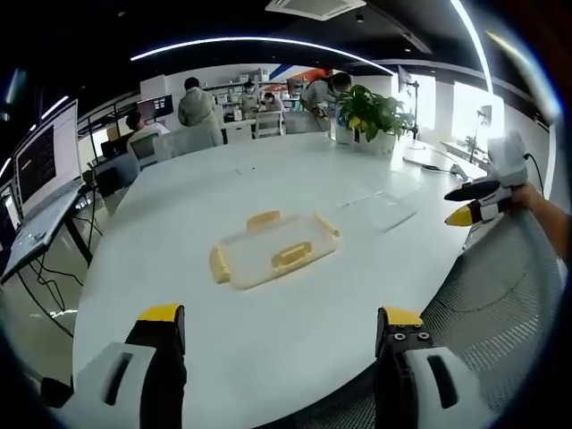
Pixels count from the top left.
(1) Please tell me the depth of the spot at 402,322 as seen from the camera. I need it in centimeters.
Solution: 7.8
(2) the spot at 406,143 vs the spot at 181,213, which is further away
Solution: spot at 406,143
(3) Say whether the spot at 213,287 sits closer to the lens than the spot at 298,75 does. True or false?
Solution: true
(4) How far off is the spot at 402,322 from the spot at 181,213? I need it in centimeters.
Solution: 45.5
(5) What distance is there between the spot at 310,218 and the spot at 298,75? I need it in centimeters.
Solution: 666.4
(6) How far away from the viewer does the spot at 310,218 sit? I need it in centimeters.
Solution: 35.2
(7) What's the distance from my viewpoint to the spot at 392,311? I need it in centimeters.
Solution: 9.2
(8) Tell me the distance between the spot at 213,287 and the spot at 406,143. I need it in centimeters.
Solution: 164.2
